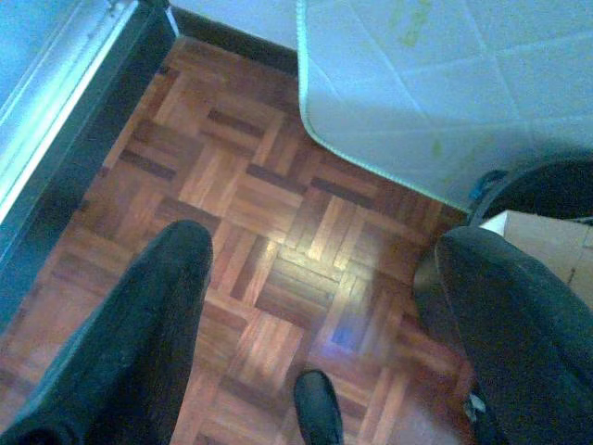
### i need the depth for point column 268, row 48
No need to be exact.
Roughly 28in from the viewpoint.

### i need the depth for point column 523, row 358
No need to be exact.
Roughly 3in from the viewpoint.

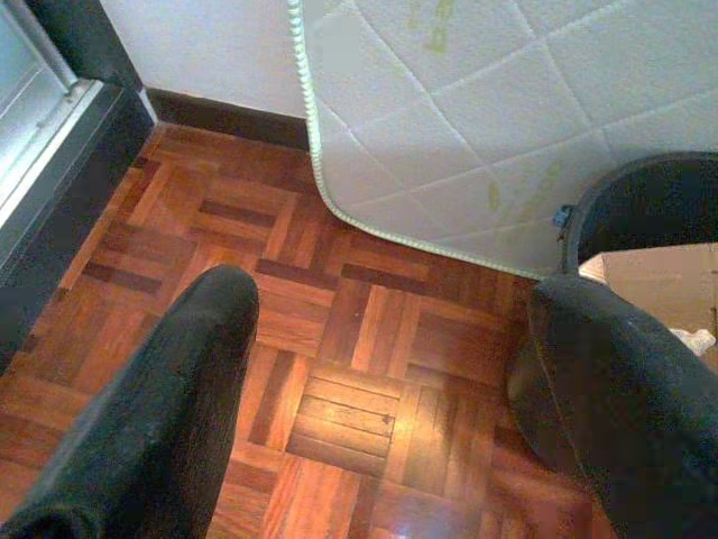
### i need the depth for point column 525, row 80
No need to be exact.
Roughly 14in from the viewpoint.

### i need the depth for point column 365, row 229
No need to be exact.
Roughly 25in from the viewpoint.

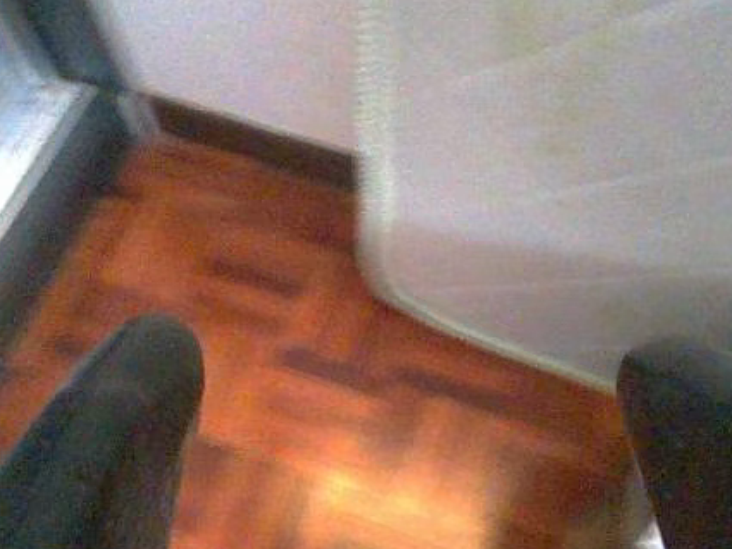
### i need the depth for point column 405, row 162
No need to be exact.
Roughly 19in from the viewpoint.

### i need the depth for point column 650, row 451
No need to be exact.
Roughly 4in from the viewpoint.

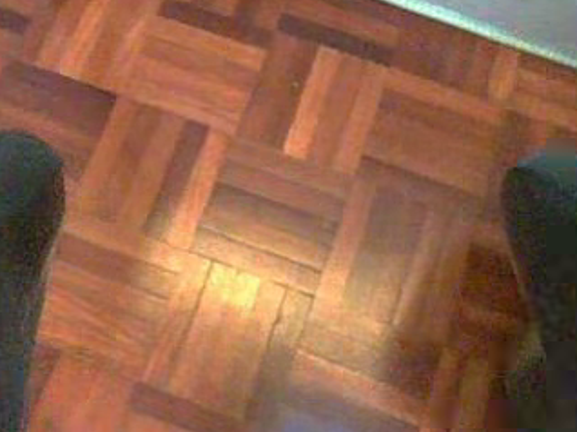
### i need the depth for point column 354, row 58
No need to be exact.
Roughly 28in from the viewpoint.

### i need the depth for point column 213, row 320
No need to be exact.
Roughly 26in from the viewpoint.

